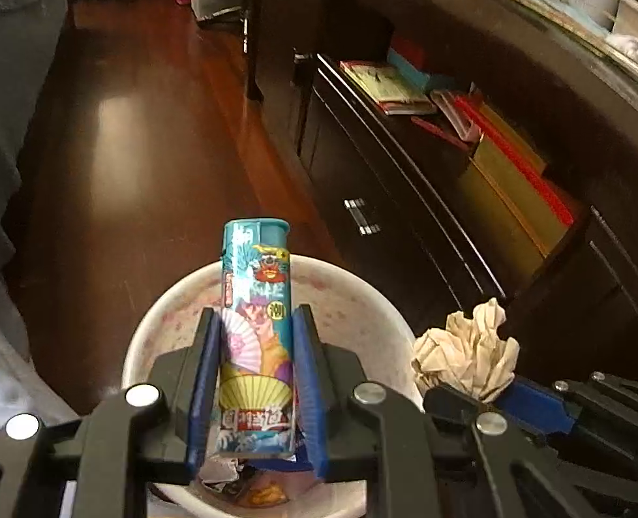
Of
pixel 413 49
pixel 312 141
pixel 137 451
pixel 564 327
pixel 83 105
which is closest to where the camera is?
pixel 137 451

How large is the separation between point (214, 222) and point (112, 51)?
1.09 m

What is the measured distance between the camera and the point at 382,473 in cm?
6.4

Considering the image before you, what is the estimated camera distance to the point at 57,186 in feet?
2.85

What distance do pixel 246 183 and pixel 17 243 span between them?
59.8 centimetres

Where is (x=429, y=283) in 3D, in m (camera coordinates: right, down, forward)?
(0.163, 0.038, 0.574)

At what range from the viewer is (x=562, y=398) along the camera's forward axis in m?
0.14

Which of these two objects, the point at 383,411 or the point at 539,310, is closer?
the point at 383,411

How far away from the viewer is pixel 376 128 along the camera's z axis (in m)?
0.62

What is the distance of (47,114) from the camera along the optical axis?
1033 mm

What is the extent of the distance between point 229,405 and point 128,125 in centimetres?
119.5

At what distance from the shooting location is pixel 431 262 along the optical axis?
560 mm

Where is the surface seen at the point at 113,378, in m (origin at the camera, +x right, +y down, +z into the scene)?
(-0.363, 0.228, 0.640)

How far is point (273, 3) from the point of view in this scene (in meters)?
0.87

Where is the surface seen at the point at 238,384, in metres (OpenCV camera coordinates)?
(-0.022, 0.036, 0.110)

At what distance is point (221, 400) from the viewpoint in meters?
0.11

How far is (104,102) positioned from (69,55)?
0.49 metres

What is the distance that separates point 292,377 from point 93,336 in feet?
2.33

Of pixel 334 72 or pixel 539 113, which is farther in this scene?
pixel 334 72

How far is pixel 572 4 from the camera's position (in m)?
0.40

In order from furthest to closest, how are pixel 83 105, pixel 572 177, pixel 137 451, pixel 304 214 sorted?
pixel 83 105, pixel 304 214, pixel 572 177, pixel 137 451

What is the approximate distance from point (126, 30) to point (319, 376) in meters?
1.98

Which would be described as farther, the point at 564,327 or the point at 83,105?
the point at 83,105
